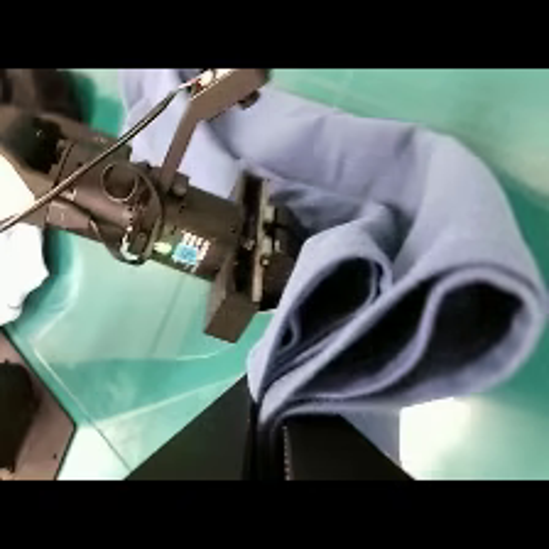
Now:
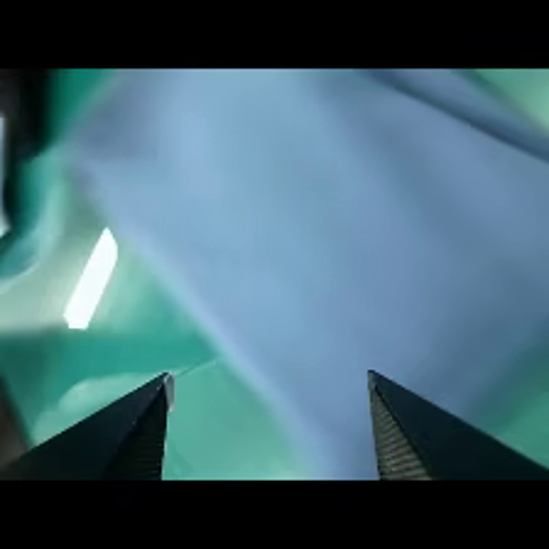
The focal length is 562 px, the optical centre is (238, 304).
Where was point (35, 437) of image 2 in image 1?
[71, 412]
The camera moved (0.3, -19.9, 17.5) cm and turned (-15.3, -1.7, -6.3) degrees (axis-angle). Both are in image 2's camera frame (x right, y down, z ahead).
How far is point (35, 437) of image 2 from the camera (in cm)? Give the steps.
Same point in image 1: (71, 412)
Lens distortion: small
Without the rotation = (71, 412) rotated by (15.3, 1.7, 6.3) degrees = (88, 243)
Disparity in y = 243 - 437 = -194 px
Pixels from centre = 243 - 304 = -61 px
Depth = (focal length * move down - pixels from centre * move ahead) / disparity = (562 * (-19.9) - (-61) * 17.5) / (-194) = (-11183.8 - (-1067.5)) / (-194) = -10116.3 / (-194) = 52.1 cm
